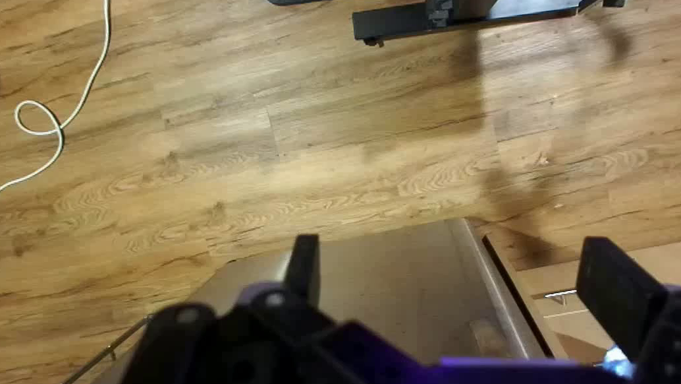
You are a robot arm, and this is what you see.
<question>Work out how far pixel [396, 123] is from the camera's viewpoint.</question>
<answer>1.24 m</answer>
<question>What's the depth to pixel [546, 43]?</question>
<answer>1.15 m</answer>
<question>I want to know how far pixel [46, 290] is from the camera.</question>
<answer>1.50 m</answer>
<question>Looking at this photo, would you say pixel [459, 86] is nearer to the camera than pixel [12, 317]? True or false?</question>
<answer>true</answer>
<question>Along the viewing direction, how far away is pixel [259, 244]?</question>
<answer>1.36 m</answer>
<question>Tell me how far into the scene pixel [222, 267] sits, measured from the camera.</question>
<answer>1.38 m</answer>
<question>Work out how far pixel [222, 267] is from pixel [546, 43].</question>
<answer>1.03 m</answer>
